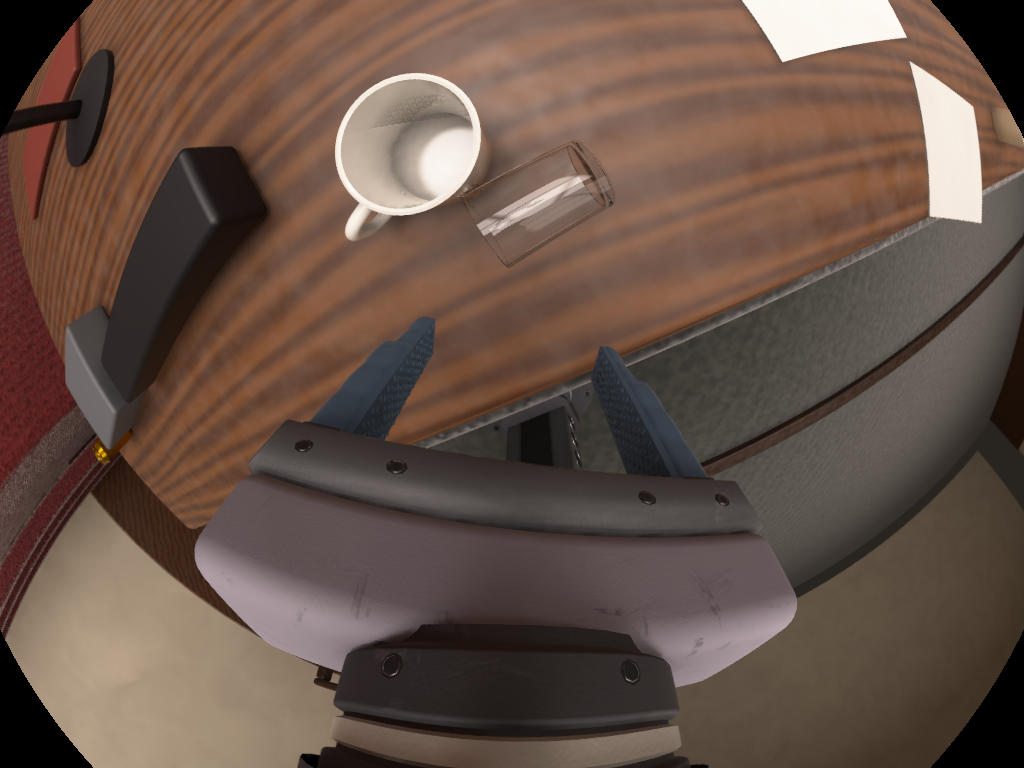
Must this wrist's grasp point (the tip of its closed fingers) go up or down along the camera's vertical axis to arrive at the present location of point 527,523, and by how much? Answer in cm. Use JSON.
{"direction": "down", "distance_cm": 4.9}

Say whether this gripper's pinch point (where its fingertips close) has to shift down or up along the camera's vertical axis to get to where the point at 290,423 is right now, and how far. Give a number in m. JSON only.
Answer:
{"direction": "down", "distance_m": 0.031}

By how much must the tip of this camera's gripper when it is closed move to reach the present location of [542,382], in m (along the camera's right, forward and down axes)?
(0.029, 0.142, 0.020)

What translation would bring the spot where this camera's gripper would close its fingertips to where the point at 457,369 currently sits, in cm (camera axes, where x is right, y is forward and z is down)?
(-5.7, 13.4, 0.7)

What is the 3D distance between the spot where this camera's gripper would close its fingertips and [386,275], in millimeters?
165

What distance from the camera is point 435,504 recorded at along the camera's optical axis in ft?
0.210

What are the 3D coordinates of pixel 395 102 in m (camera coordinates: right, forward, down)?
(-0.077, 0.164, -0.187)

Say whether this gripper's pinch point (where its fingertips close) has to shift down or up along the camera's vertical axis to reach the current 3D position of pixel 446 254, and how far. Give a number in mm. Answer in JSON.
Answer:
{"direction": "up", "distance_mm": 92}

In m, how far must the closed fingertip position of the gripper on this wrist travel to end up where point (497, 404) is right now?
0.166

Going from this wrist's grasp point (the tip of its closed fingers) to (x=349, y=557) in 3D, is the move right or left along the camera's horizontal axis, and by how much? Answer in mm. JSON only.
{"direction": "left", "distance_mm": 30}

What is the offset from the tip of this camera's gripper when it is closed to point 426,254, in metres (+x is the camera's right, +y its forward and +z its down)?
(-0.078, 0.074, -0.093)

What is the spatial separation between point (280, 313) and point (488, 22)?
351 mm

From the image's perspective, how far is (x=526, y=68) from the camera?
0.632 feet

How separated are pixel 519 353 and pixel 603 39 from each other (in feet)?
1.008

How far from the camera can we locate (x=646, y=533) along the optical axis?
0.065 m

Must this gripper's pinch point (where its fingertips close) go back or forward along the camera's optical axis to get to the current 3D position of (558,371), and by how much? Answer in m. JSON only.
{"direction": "forward", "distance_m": 0.133}

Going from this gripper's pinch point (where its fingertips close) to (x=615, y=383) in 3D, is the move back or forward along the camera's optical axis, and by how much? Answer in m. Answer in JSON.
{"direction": "back", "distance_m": 0.039}

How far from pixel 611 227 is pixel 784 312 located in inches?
50.77

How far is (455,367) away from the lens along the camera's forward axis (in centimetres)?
34.1

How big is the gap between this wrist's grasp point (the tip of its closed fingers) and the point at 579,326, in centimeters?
12.7
